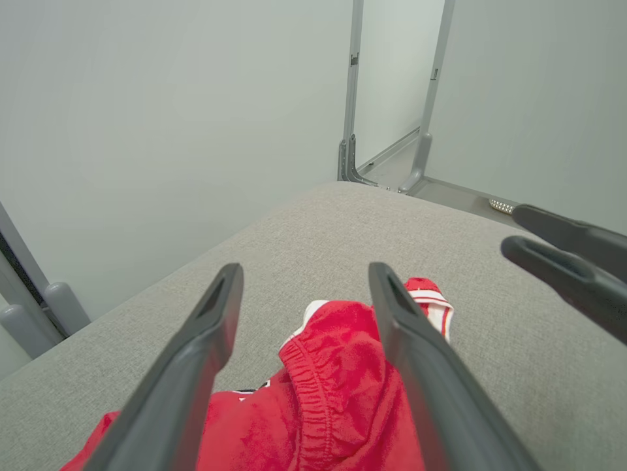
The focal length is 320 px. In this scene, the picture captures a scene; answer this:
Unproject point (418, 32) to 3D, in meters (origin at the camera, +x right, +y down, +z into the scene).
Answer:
(0.435, -0.836, 1.337)

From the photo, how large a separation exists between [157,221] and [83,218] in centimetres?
14.2

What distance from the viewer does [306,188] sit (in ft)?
3.55

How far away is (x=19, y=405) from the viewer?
25.4 cm

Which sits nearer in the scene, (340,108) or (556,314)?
(556,314)

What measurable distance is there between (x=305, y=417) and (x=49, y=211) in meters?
0.56

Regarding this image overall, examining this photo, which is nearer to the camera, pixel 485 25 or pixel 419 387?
pixel 419 387

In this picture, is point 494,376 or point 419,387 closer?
point 419,387

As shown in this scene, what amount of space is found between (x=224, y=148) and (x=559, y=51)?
763 mm

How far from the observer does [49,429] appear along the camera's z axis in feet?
0.76

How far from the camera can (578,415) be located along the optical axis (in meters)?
0.24

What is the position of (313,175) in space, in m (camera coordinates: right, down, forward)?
(0.000, -0.201, 1.097)

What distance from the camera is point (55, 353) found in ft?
1.00

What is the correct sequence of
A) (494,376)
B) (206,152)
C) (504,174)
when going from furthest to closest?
1. (504,174)
2. (206,152)
3. (494,376)

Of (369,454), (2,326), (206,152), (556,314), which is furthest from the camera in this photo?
(206,152)

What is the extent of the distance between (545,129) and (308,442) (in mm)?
892

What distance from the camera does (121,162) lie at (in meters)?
0.58

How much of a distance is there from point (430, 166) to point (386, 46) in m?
0.53

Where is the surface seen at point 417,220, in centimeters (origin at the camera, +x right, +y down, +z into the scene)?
(15.3, -2.1, 47.5)

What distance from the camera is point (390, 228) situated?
0.45 m

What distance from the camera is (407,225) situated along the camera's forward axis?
1.520 ft

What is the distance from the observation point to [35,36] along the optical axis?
0.43 m

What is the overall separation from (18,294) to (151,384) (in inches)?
25.44
